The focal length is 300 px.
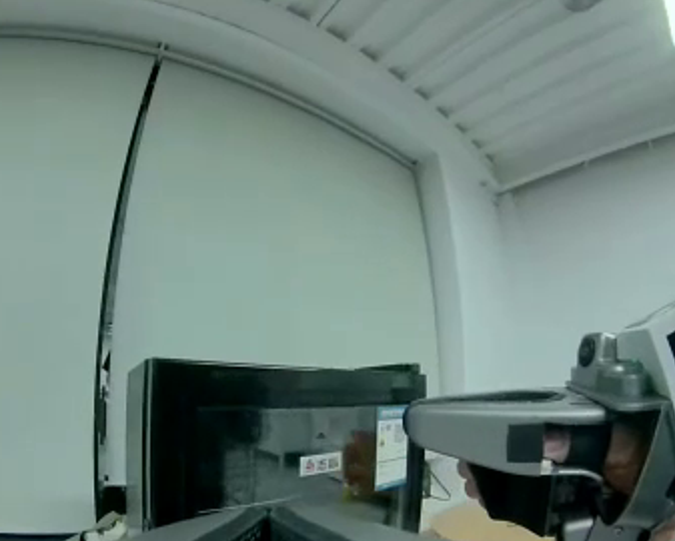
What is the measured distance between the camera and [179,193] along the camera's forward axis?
1133 mm

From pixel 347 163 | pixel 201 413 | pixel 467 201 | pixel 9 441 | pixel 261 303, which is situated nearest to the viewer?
pixel 201 413

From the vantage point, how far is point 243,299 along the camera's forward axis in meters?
1.155

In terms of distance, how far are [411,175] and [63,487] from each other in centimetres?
260.7

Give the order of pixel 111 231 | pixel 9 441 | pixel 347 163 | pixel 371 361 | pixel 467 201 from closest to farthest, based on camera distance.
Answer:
pixel 9 441 → pixel 111 231 → pixel 371 361 → pixel 347 163 → pixel 467 201

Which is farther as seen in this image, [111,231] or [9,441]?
[111,231]

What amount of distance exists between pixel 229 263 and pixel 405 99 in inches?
67.13

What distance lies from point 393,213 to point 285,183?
0.763 metres

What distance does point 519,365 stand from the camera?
230.2cm

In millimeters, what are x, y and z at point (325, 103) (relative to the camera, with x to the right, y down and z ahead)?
(-37, -998, 1821)

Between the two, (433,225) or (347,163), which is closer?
(347,163)

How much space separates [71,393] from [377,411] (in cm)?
92.3

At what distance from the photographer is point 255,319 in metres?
1.160

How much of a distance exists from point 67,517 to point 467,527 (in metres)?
1.532

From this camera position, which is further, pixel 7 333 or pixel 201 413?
pixel 7 333

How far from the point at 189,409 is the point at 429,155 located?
2417mm

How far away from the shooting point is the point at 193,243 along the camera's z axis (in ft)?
3.614

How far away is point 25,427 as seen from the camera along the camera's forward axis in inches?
19.85

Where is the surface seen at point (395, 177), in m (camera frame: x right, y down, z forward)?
(0.395, -0.630, 2.151)

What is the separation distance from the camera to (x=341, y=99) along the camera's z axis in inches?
71.44

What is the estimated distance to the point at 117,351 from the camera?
80.1 cm

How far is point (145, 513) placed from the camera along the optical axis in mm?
156

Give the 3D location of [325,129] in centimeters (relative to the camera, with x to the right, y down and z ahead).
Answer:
(-4.7, -84.5, 185.0)
